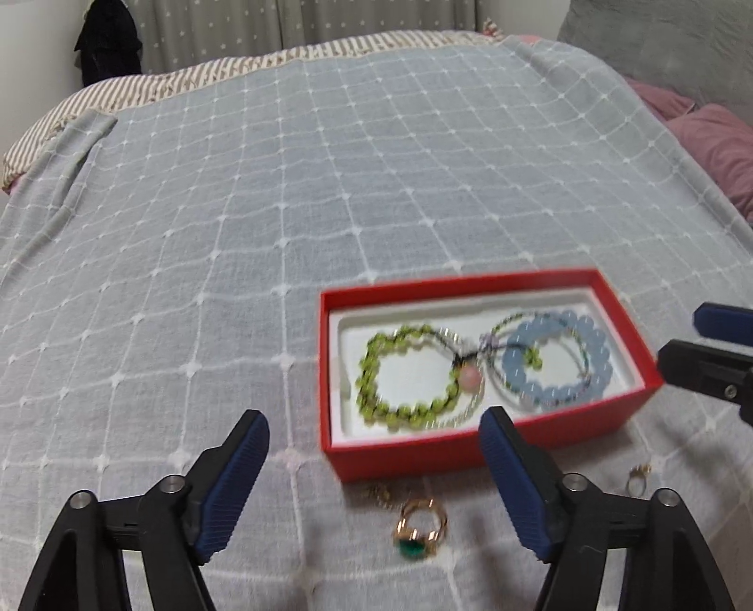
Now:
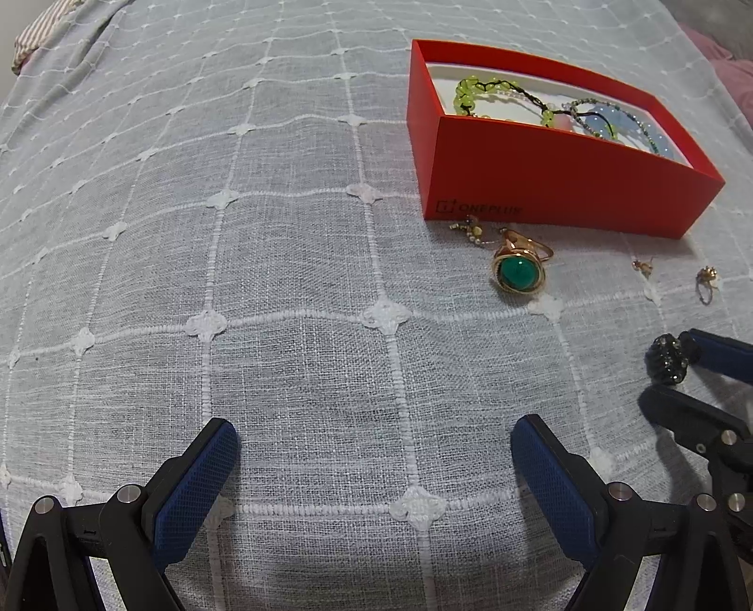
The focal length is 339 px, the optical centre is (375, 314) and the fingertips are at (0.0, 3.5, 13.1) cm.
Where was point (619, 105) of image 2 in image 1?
[551, 306]
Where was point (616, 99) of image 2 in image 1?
[550, 291]
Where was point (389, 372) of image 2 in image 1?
out of view
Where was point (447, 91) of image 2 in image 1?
[357, 353]
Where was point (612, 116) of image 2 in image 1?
[540, 330]
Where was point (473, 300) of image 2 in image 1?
[377, 559]
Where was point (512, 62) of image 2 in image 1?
[428, 290]
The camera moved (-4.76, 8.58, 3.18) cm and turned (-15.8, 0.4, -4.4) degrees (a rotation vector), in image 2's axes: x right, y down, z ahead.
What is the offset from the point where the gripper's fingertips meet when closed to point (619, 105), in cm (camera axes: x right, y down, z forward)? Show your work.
Same point in image 1: (551, 306)
Lens distortion: too large to triangulate
Depth by eye ≈ 14.6 cm
Right of the camera ≈ 16.0 cm
Down from the camera ≈ -13.7 cm
From the fingertips = (right, down, depth) − fingertips = (16.0, -13.7, 14.6) − (0.0, 3.5, 13.1) = (16.0, -17.2, 1.5) cm
Would closing now pinch that exact spot? no
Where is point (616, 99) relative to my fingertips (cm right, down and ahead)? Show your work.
Same point in image 1: (550, 291)
Lens distortion: too large to triangulate
Depth by eye ≈ 14.8 cm
Right of the camera ≈ 16.1 cm
Down from the camera ≈ -14.3 cm
From the fingertips = (right, down, depth) − fingertips = (16.1, -14.3, 14.8) − (0.0, 3.5, 13.1) = (16.1, -17.8, 1.7) cm
Would closing now pinch that exact spot? no
